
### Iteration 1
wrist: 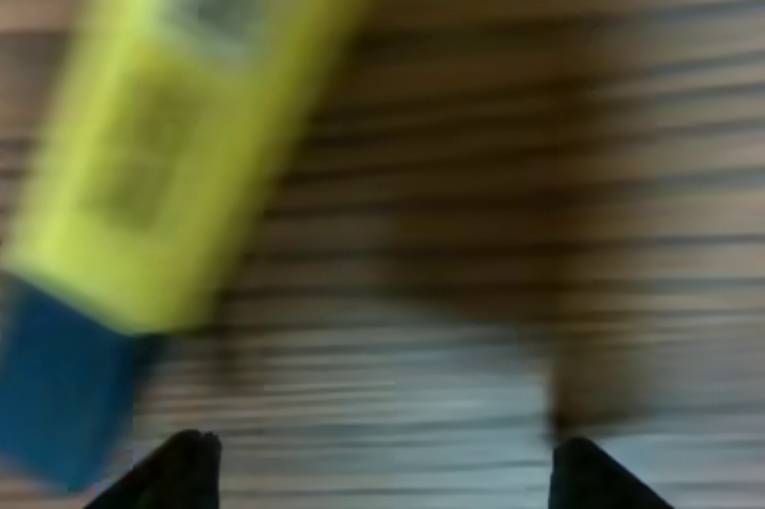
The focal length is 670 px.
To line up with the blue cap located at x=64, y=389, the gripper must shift left.

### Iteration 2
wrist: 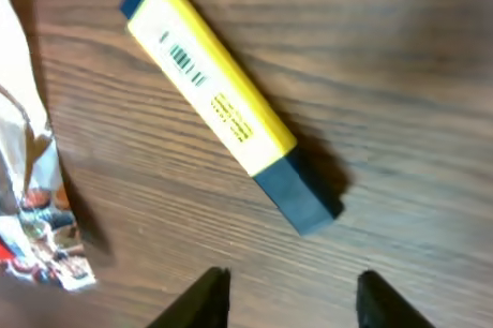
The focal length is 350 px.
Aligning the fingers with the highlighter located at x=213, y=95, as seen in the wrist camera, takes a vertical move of 38 mm up.
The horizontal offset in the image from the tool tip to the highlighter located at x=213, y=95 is 31 mm left.
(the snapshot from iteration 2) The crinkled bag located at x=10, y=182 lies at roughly 190 mm from the camera.
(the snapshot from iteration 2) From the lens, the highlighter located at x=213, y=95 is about 132 mm away.
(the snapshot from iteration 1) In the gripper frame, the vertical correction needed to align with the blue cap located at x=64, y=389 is 11 mm up.
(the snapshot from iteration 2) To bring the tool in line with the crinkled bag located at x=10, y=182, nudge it left.
